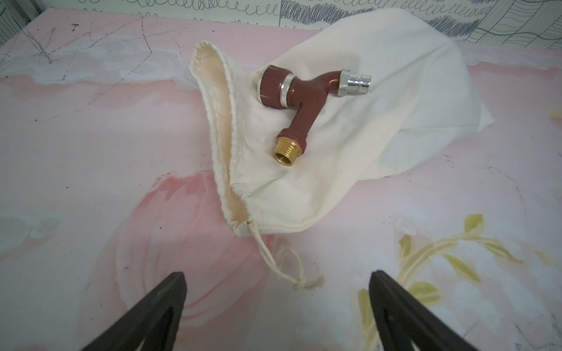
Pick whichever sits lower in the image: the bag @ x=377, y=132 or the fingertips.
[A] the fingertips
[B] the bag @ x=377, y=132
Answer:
A
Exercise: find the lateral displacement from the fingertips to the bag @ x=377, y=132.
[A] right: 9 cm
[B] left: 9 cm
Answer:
A
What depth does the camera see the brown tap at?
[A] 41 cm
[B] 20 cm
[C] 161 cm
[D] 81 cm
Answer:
B
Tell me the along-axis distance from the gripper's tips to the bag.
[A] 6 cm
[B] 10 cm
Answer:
B
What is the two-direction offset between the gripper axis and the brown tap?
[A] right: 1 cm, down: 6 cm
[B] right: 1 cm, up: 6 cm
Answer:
B
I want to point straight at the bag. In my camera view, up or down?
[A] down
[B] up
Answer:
B
